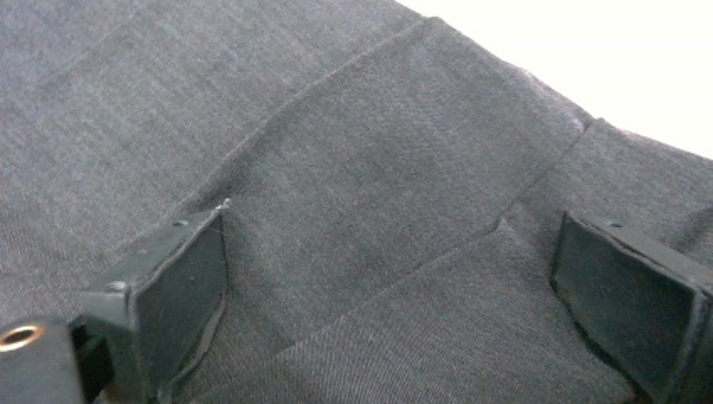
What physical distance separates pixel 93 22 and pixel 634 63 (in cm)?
20.7

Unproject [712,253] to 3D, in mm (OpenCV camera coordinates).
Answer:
(89, 13, 91)

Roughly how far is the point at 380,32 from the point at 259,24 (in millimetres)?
49

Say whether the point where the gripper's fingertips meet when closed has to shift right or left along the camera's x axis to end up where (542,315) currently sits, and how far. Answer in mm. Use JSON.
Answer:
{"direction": "right", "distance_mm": 39}

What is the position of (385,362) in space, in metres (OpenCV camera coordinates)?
(0.008, 0.040, 0.092)

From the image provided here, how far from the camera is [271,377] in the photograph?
93 mm

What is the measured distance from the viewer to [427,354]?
3.62 inches

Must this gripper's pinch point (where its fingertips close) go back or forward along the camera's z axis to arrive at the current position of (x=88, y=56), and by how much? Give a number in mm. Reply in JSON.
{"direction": "forward", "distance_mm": 31}

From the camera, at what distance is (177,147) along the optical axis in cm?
11.1

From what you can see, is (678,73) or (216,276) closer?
(216,276)

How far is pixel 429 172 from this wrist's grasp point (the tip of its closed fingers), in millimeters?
21

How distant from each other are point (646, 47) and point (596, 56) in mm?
19

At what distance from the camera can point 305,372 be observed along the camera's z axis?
3.62 inches

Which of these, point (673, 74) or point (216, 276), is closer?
point (216, 276)

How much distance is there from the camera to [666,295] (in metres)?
0.062

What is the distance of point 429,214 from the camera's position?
0.100m

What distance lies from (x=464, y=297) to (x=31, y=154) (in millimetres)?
154

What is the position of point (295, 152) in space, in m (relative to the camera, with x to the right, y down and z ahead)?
(-0.018, -0.015, 0.108)

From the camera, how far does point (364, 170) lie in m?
0.103

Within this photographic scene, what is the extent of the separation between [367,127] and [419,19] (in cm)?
4.9

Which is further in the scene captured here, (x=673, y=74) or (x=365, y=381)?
(x=673, y=74)

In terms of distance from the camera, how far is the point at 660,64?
0.127 metres

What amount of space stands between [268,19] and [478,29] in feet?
0.264

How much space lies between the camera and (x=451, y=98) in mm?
113

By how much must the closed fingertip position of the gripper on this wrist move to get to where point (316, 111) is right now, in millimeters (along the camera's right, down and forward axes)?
(-21, -34, 0)
